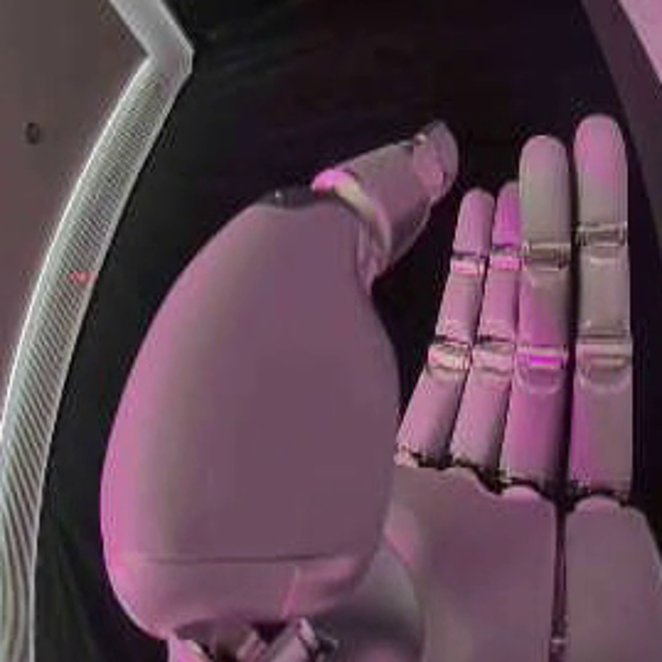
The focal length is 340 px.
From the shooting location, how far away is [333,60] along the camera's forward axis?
964 millimetres

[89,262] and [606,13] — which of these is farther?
[89,262]

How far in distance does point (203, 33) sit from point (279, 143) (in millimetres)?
1100

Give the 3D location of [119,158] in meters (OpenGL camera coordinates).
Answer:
(-1.062, 0.629, -1.365)

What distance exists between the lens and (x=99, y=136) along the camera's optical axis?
4.055ft

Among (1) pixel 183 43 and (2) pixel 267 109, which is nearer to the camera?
(2) pixel 267 109

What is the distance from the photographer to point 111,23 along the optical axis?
1.066 meters

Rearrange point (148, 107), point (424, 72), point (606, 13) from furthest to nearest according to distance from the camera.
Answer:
1. point (148, 107)
2. point (424, 72)
3. point (606, 13)

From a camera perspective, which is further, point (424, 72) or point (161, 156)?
point (161, 156)

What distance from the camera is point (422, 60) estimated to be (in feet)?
2.564

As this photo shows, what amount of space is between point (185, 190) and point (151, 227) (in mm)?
220

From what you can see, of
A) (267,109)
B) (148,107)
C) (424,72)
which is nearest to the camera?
(424,72)

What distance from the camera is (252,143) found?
104.8 centimetres

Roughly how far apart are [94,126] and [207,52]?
2.299 ft

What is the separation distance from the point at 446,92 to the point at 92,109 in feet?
4.893

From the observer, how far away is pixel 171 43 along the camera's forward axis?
1.371 meters

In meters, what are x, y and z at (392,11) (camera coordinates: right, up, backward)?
(0.188, 0.868, -0.893)

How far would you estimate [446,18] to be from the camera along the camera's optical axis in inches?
30.39

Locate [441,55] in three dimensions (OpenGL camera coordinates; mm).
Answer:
(297, 612, -750)

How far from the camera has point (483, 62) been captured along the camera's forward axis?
67.7 cm

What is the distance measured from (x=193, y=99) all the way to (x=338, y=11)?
31.79 inches

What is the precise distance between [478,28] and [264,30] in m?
1.015

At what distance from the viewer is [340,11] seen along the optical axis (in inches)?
40.47
